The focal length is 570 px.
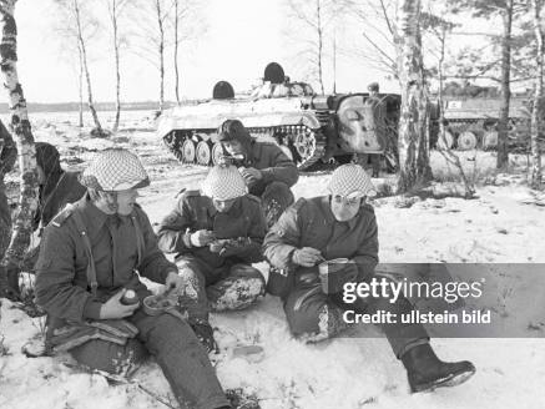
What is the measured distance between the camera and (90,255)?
2.68 m

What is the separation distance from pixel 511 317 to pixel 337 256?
130cm

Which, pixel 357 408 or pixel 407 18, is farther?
pixel 407 18

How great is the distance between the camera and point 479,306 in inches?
152

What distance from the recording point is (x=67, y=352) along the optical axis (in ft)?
9.02

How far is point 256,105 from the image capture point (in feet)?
38.8

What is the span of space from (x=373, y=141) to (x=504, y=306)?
22.5ft

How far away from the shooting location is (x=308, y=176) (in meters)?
9.77

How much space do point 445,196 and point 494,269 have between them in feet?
6.99

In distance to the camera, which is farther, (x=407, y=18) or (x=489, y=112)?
(x=489, y=112)

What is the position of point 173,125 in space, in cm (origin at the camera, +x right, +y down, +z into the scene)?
(-229, -183, 1314)

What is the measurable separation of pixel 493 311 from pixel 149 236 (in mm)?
2334

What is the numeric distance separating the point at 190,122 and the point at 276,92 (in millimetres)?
2130

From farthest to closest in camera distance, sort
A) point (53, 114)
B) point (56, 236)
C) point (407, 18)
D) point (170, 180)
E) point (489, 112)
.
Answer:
point (53, 114)
point (489, 112)
point (170, 180)
point (407, 18)
point (56, 236)

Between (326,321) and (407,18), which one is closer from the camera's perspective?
(326,321)

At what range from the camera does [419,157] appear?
7.19m

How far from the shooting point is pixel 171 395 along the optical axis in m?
2.69

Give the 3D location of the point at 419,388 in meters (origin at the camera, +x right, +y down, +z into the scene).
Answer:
(0.73, 0.91, 2.80)

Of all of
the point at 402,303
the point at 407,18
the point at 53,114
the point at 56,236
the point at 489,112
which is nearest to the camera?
the point at 56,236

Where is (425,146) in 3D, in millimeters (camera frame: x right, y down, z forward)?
(1931, -729, 7218)

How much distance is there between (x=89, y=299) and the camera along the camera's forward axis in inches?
102

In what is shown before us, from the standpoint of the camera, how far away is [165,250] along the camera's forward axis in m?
3.63

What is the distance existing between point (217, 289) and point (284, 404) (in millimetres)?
948
